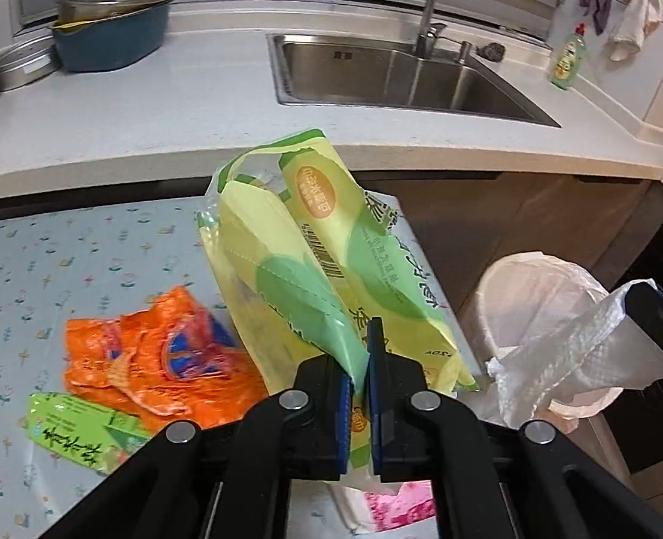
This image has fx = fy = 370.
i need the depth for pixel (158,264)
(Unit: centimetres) The depth is 37.2 cm.
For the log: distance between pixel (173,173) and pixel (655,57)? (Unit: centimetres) 116.3 cm or so.
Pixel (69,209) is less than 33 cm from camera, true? No.
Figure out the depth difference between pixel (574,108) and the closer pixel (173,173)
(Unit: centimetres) About 32.8 cm.
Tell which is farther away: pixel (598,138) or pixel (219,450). It's pixel (598,138).
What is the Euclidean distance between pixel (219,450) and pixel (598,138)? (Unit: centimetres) 90.3 cm or so.
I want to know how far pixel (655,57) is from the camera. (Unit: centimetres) 57.2 cm or so.
